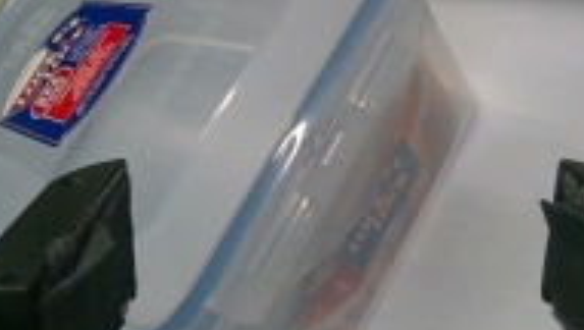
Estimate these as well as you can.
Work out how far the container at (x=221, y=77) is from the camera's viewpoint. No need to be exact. Its depth is about 164 mm.
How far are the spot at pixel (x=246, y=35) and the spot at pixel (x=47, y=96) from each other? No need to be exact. Roughly 74 mm in a straight line.
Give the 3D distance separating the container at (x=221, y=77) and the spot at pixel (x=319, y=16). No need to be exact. They're about 28 mm apart.
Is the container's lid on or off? The container's lid is on.
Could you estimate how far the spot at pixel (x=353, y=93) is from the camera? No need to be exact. The camera is 145 mm from the spot at pixel (x=353, y=93).
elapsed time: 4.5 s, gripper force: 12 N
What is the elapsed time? The elapsed time is 4.5 s.
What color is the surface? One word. White
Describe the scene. A clear plastic container with a blue seal sits tilted across the view on a plain white surface. It has a red, white and blue label on top, and something reddish-orange shows at its side. Two dark gripper fingers are visible at the left and right edges.
